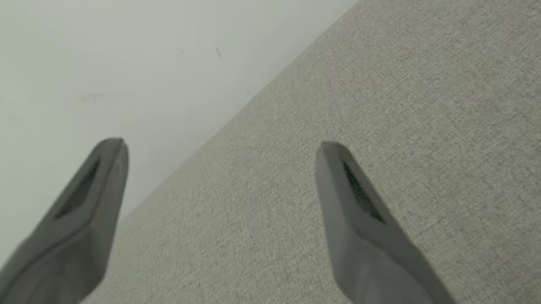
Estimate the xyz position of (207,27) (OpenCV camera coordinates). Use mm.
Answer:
(-79, -154, 584)

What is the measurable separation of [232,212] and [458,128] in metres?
0.15

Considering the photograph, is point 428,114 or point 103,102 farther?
point 103,102

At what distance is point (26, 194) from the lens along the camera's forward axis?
2.299ft

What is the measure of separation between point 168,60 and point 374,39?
34.1 cm

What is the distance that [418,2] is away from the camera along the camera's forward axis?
31.7cm

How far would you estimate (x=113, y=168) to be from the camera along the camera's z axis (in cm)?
9.2

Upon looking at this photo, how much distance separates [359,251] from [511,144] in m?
0.14

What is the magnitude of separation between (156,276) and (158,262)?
0.01 metres

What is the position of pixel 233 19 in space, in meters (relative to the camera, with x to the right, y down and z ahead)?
(-0.046, -0.164, 0.581)

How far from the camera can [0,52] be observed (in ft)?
1.87

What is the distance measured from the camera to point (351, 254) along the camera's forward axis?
90 millimetres

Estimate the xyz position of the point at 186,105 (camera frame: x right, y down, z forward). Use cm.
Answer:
(-11.4, -6.2, 64.2)

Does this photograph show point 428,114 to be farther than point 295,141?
No

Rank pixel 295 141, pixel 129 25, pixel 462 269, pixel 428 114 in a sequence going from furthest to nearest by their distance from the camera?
pixel 129 25 > pixel 295 141 > pixel 428 114 > pixel 462 269

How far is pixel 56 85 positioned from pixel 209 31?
0.21 meters

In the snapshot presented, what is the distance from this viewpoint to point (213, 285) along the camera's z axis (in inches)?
11.47

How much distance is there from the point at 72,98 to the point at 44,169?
12.8 centimetres

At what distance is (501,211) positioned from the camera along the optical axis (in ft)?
0.64

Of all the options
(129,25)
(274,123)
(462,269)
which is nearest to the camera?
(462,269)

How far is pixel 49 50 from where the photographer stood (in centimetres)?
57.6

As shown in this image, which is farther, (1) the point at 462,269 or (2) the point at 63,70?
(2) the point at 63,70

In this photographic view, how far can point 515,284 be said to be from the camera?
0.18 metres
